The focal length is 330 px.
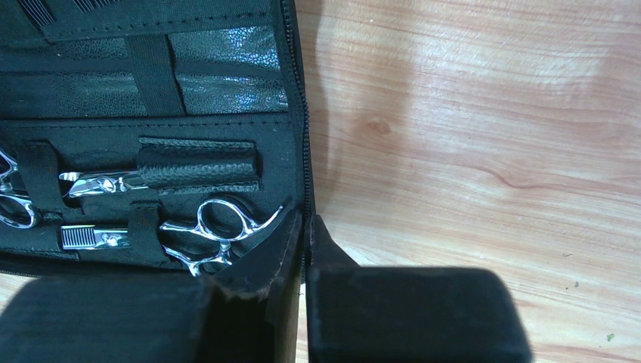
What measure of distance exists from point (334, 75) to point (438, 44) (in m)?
0.038

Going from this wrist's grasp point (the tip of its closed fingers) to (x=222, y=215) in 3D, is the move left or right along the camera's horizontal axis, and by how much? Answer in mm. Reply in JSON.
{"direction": "left", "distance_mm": 39}

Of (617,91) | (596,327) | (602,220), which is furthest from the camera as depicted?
(596,327)

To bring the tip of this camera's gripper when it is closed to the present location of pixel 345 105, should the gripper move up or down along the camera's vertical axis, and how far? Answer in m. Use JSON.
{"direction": "up", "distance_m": 0.047}

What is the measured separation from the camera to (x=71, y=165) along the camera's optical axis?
0.157 metres

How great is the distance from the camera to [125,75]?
5.18 inches

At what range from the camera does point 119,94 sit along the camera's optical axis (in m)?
0.136

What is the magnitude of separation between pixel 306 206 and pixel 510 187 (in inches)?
3.37

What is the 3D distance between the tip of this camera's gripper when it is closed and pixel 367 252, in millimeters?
37

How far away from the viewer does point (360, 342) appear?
0.029 metres

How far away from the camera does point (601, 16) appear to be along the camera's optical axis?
10.1 centimetres

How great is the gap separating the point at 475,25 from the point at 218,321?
0.117 m

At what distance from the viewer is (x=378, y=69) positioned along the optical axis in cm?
12.0

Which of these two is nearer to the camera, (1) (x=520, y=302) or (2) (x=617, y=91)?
(2) (x=617, y=91)

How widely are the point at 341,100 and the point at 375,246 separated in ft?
0.239

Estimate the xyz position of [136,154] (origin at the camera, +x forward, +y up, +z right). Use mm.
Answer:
(149, 12, -83)

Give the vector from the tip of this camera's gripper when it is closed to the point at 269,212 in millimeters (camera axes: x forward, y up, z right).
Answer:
(2, 3, -16)

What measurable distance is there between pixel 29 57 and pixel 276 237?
0.422ft

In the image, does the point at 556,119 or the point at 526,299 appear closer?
the point at 556,119

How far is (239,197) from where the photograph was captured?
0.150 m

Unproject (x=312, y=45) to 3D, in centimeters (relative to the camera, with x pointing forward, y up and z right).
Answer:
(12.0, 5.0, -0.2)

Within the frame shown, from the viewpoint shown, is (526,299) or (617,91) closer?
(617,91)

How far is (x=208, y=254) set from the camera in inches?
6.42

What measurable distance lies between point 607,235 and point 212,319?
16.4 centimetres

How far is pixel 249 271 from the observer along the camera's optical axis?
80mm

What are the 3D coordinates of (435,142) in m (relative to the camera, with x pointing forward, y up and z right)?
(0.129, 0.015, 0.047)

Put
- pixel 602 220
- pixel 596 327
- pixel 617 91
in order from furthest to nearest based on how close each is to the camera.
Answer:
pixel 596 327 > pixel 602 220 > pixel 617 91
